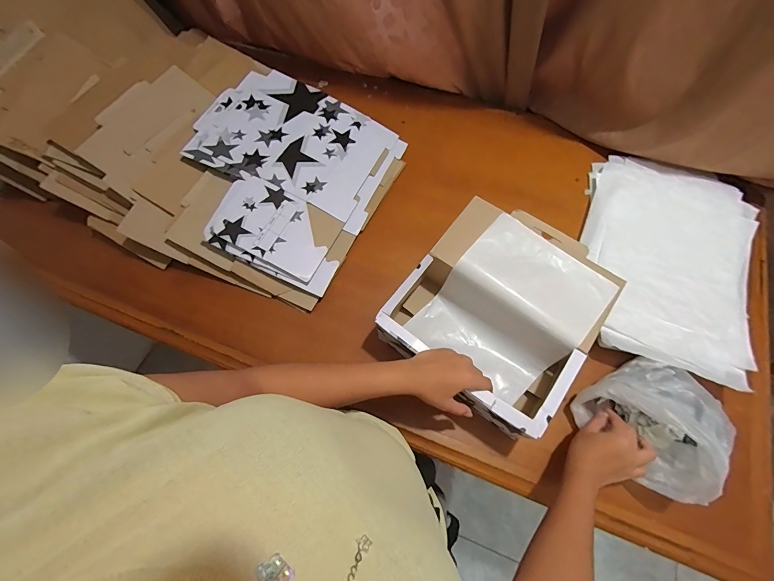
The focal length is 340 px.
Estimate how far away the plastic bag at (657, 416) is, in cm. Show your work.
Endpoints: (600, 379), (722, 494)
Physical span ≈ 24.3 cm
Span in the image = √((722 - 600)² + (494 - 379)²) = 168 px
Depth = focal length · physical span / span in the image = 340 · 24.3 / 168 = 49.2 cm
